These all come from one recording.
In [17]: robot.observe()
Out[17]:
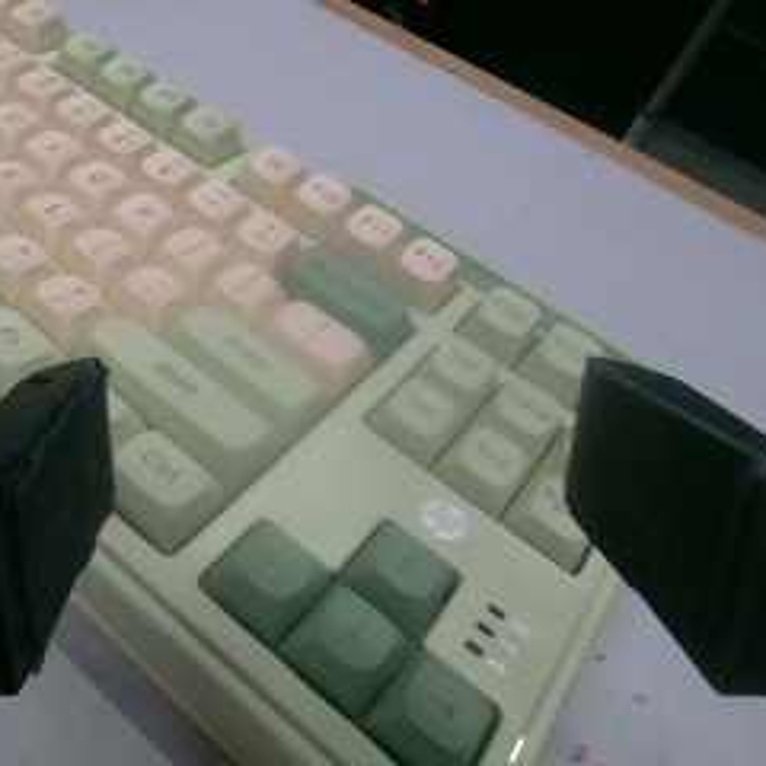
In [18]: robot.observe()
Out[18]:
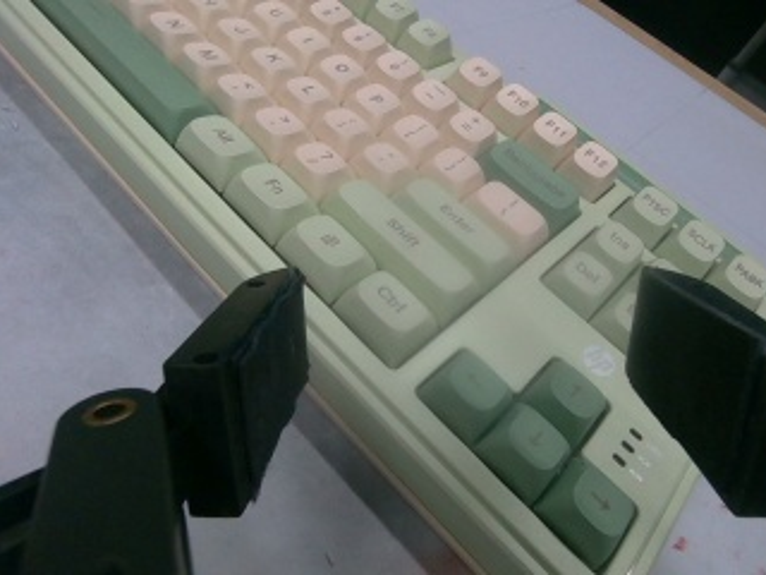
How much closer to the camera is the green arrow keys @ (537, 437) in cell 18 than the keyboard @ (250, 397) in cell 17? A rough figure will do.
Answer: 4 cm
